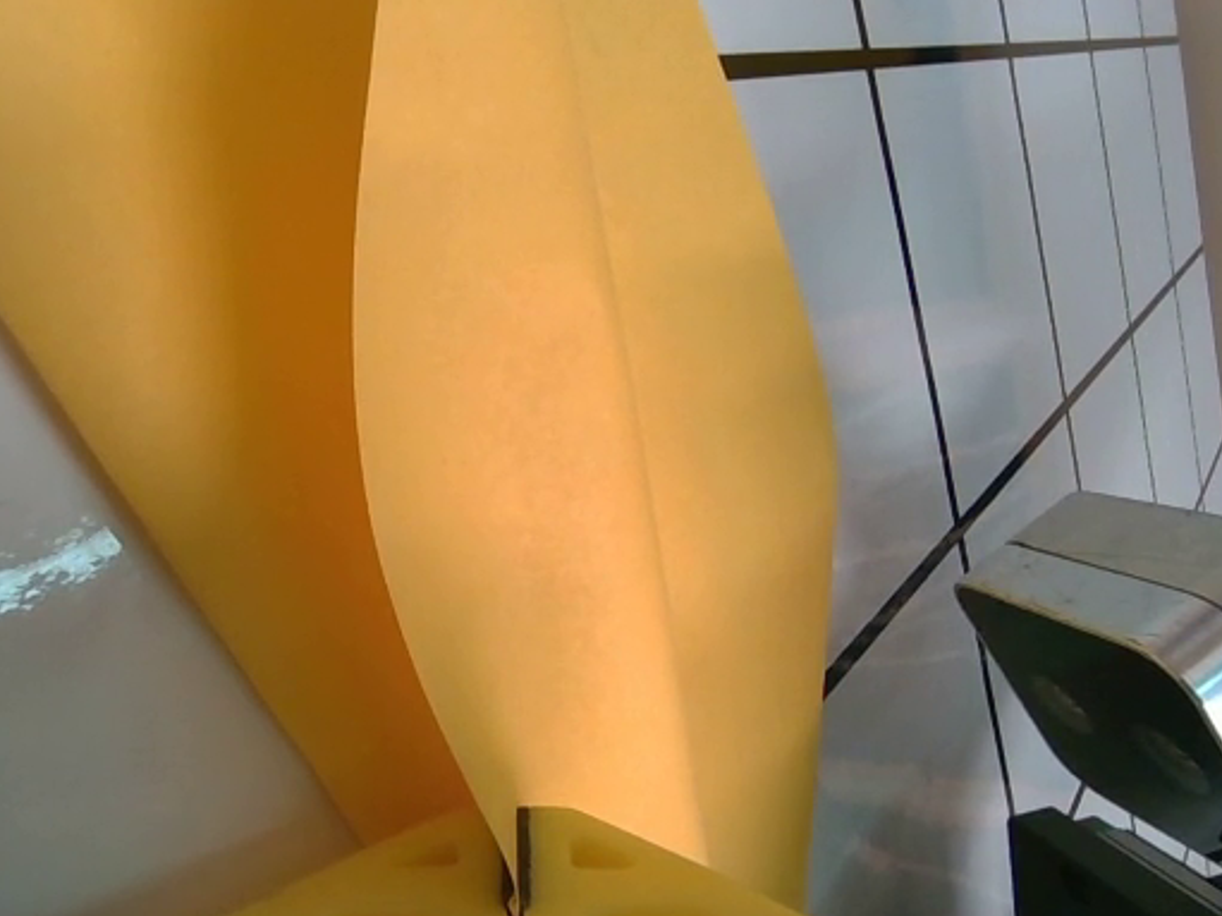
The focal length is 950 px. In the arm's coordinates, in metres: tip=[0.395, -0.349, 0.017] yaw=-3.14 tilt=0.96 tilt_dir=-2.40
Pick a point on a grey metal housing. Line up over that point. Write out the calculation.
Grey metal housing: at (1141, 654)
Spot straight below the gripper: (460, 844)
Offset right in the image ≈ 0.054 m
Offset up in the image ≈ 0.019 m
Image right, in the arm's axes = (cos(yaw), sin(yaw)) = (cos(-3.14), sin(-3.14)) = (-1.000, -0.002)
Image up, in the arm's axes = (-sin(yaw), cos(yaw)) = (0.002, -1.000)
Move = offset right × image right + offset up × image up = 0.054 × (-1.000, -0.002) + 0.019 × (0.002, -1.000) = (-0.054, -0.019) m
Target = tip + move = (0.395, -0.349) + (-0.054, -0.019) = (0.341, -0.368) m
Length of the move = √((-0.054)² + (-0.019)²) = 0.057 m
Lined up to begin with (within 0.02 m)? 0.057 ≥ 0.02, so no
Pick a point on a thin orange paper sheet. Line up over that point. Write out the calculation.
Thin orange paper sheet: at (555, 412)
Spot straight below the gripper: (460, 844)
Offset right in the image ≈ 0.000 m
Offset up in the image ≈ 0.044 m
Image right, in the arm's axes = (cos(yaw), sin(yaw)) = (cos(-3.14), sin(-3.14)) = (-1.000, -0.002)
Image up, in the arm's axes = (-sin(yaw), cos(yaw)) = (0.002, -1.000)
Move = offset right × image right + offset up × image up = 0.000 × (-1.000, -0.002) + 0.044 × (0.002, -1.000) = (0.000, -0.044) m
Target = tip + move = (0.395, -0.349) + (0.000, -0.044) = (0.395, -0.393) m
Length of the move = √(0.000² + (-0.044)²) = 0.044 m
Lined up to begin with (within 0.02 m)? 0.044 ≥ 0.02, so no
